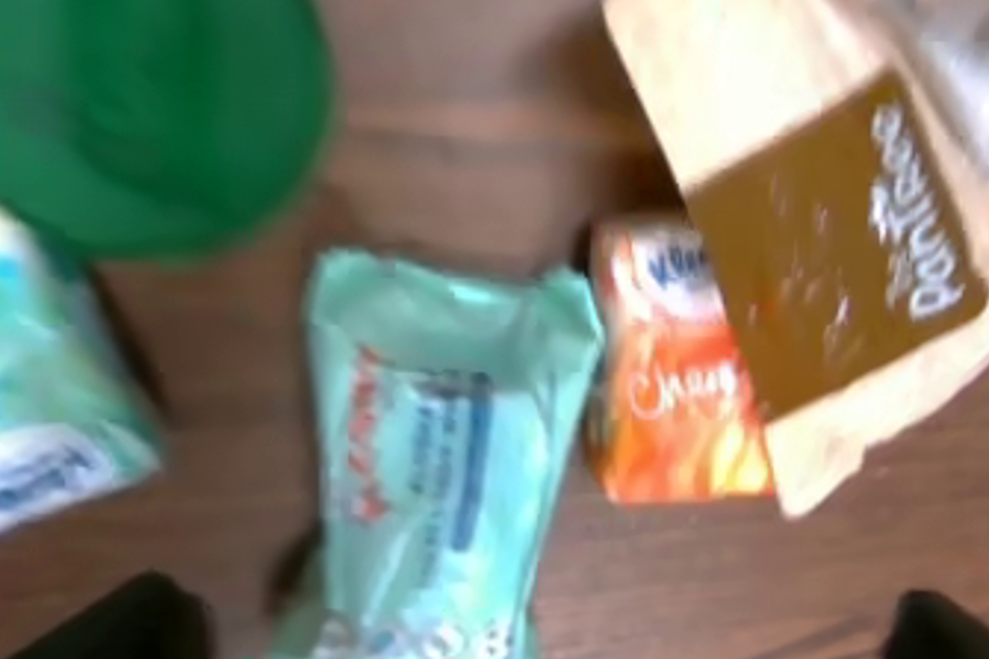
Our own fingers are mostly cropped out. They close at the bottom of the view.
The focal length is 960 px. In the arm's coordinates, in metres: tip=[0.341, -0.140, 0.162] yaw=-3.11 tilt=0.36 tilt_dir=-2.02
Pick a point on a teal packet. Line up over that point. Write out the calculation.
Teal packet: pixel (456, 359)
Where the gripper would land: (436, 346)
Error right in the picture ≈ 0.005 m
Error up in the picture ≈ -0.003 m
Picture right, in the arm's axes = (cos(yaw), sin(yaw)) = (cos(-3.11), sin(-3.11)) = (-1.000, -0.032)
Picture up, in the arm's axes = (-sin(yaw), cos(yaw)) = (0.032, -1.000)
Move = error right * picture right + error up * picture up = 0.005 * (-1.000, -0.032) + (-0.003) * (0.032, -1.000) = (-0.005, 0.003) m
Target = tip + move = (0.341, -0.140) + (-0.005, 0.003) = (0.336, -0.137) m
Length of the move = sqrt((-0.005)^2 + 0.003^2) = 0.006 m
Lined up to begin with (within 0.02 m)? 0.006 < 0.02, so yes
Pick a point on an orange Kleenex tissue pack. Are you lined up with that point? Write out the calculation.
Orange Kleenex tissue pack: pixel (677, 424)
Where the gripper would land: (436, 346)
Error right in the picture ≈ 0.060 m
Error up in the picture ≈ -0.020 m
Picture right, in the arm's axes = (cos(yaw), sin(yaw)) = (cos(-3.11), sin(-3.11)) = (-1.000, -0.032)
Picture up, in the arm's axes = (-sin(yaw), cos(yaw)) = (0.032, -1.000)
Move = error right * picture right + error up * picture up = 0.060 * (-1.000, -0.032) + (-0.020) * (0.032, -1.000) = (-0.061, 0.018) m
Target = tip + move = (0.341, -0.140) + (-0.061, 0.018) = (0.280, -0.122) m
Length of the move = sqrt((-0.061)^2 + 0.018^2) = 0.064 m
Lined up (within 0.02 m)? 0.064 >= 0.02, so no
